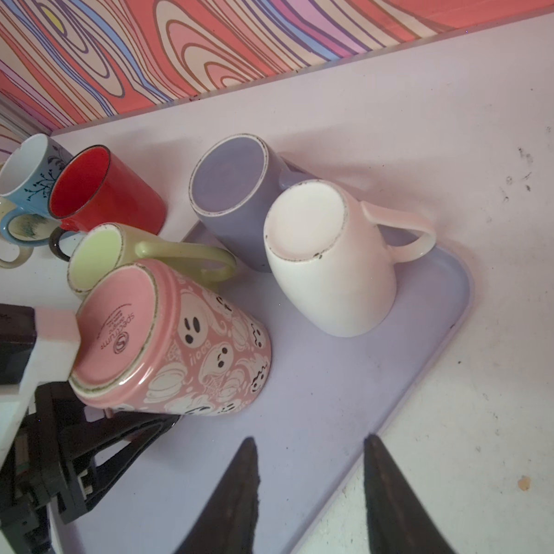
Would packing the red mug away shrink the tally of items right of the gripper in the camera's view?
No
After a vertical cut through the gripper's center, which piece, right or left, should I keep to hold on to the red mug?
Left
